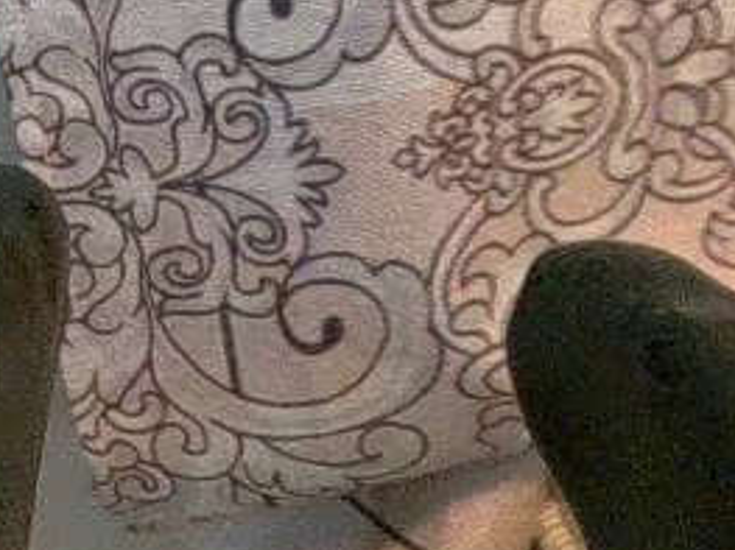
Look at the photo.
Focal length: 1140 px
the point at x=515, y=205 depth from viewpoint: 0.285 metres
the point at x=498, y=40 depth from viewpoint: 0.266 metres
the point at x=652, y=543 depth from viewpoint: 0.087 metres
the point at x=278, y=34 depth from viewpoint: 0.266 metres
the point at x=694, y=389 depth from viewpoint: 0.080 metres
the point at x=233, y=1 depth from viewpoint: 0.265 metres
